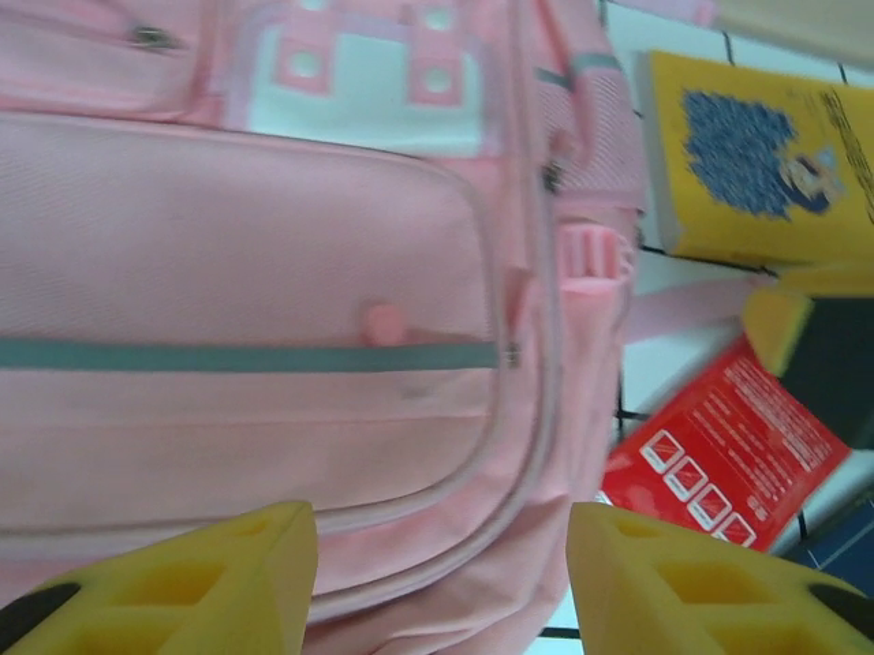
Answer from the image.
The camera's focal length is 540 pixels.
(1) If someone slid the yellow book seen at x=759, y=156 farther out on the gripper's same side, would it move right or left as seen by the camera?
Solution: right
(2) To centre the yellow book in view, should the wrist camera pan left or right?
Solution: right
